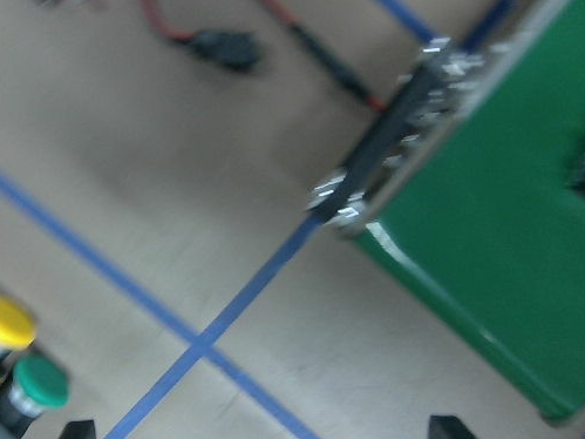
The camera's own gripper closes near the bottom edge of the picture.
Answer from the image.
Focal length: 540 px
Is the green button @ [39, 377] at a distance of less than 15 cm from the tips of the gripper fingers?
Answer:
No.
